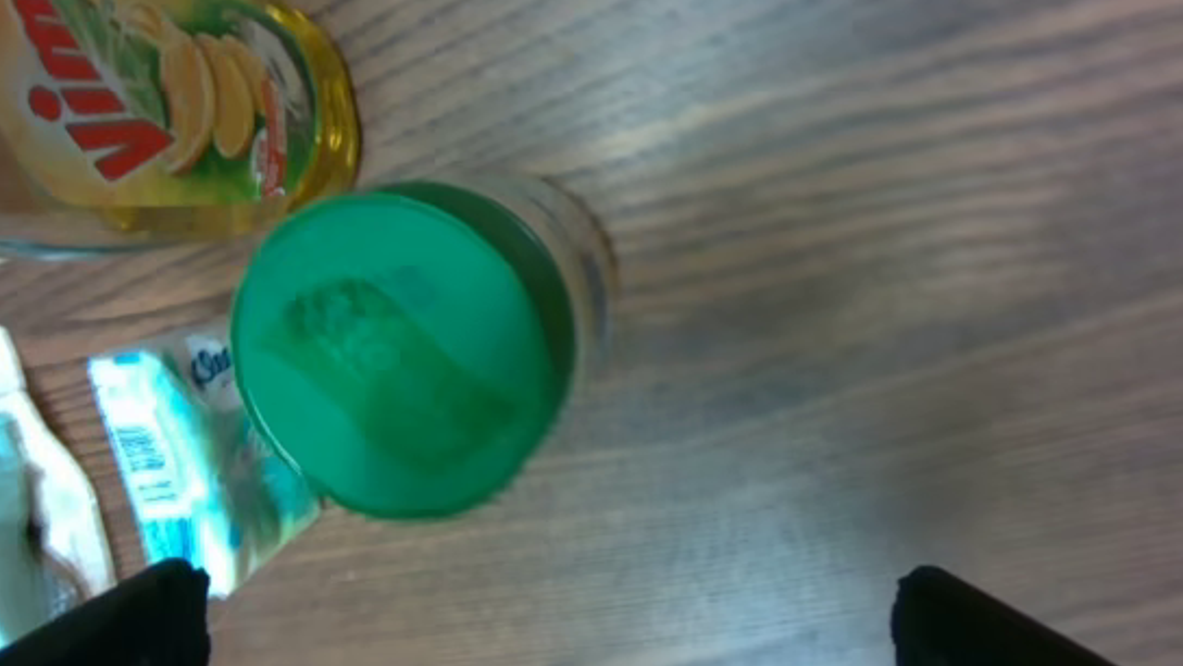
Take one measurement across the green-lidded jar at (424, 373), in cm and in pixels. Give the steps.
True size ~ 6.5 cm
Edge pixels: (424, 181), (424, 516)
Size in pixels = 516 - 181 = 335 px
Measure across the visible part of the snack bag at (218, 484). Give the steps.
True size ~ 7.4 cm
Edge pixels: (171, 333), (247, 576)
Size in pixels = sqrt((247 - 171)**2 + (576 - 333)**2) = 255 px
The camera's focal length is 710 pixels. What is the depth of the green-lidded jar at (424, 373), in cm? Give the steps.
Depth = focal length * true size / size in pixels = 710 * 6.5 / 335 = 13.8 cm
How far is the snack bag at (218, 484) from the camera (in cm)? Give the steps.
Depth = focal length * true size / size in pixels = 710 * 7.4 / 255 = 20.6 cm
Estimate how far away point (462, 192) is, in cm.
13.4
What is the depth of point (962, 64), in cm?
17.2
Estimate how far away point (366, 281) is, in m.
0.13
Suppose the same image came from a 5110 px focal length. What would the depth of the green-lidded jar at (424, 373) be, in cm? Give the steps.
Depth = focal length * true size / size in pixels = 5110 * 6.5 / 335 = 99.1 cm
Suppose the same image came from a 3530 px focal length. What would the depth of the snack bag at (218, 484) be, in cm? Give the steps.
Depth = focal length * true size / size in pixels = 3530 * 7.4 / 255 = 102.4 cm
